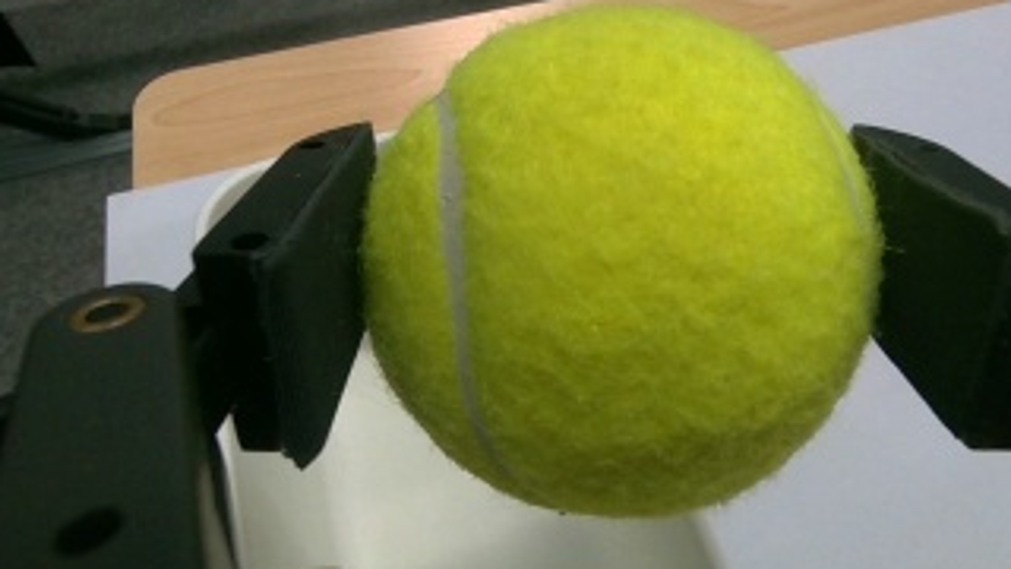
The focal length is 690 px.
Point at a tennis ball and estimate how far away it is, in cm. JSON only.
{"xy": [623, 238], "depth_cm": 7.6}
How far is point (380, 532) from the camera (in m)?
0.225
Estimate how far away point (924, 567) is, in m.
0.228
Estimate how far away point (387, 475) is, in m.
0.235
